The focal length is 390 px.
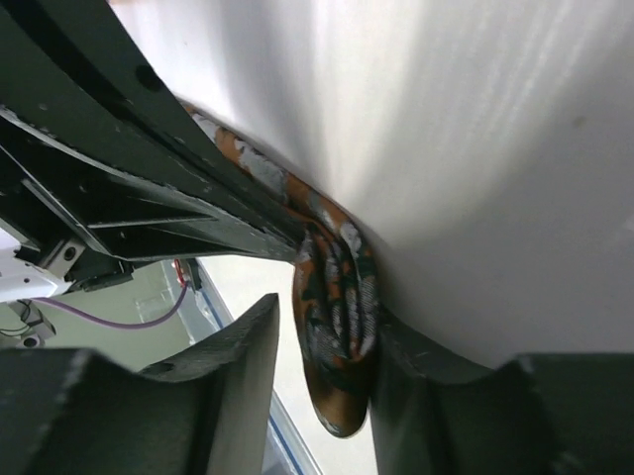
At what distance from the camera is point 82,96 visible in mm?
111

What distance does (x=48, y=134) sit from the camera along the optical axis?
0.364 feet

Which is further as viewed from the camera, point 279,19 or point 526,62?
point 279,19

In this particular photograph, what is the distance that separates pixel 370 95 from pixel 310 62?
0.033 m

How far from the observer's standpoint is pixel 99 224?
0.155 metres

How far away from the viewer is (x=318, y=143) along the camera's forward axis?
5.85 inches

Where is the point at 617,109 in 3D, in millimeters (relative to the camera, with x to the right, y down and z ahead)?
(51, -25, 65)

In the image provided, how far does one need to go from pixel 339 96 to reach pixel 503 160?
2.48 inches

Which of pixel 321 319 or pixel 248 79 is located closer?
pixel 321 319

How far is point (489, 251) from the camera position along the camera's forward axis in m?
0.098

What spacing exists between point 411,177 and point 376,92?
0.027 m

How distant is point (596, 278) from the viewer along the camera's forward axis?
7.8 cm

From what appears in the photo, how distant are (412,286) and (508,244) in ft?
0.141

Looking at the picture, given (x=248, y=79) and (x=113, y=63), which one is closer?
(x=113, y=63)

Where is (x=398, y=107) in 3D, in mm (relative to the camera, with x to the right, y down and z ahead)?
(22, -40, 107)

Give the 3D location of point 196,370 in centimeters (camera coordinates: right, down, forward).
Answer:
(-2.4, 2.3, 7.3)

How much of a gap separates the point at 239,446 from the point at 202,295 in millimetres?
445

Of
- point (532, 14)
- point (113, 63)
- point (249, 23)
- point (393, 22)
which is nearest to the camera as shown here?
point (532, 14)

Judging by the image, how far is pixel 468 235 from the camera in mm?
103

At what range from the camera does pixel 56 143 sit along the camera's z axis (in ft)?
0.378

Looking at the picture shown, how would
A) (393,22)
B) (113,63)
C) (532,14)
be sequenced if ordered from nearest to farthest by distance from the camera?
1. (532,14)
2. (393,22)
3. (113,63)

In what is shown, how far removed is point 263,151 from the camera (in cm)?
19.5

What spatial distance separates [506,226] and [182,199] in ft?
0.368
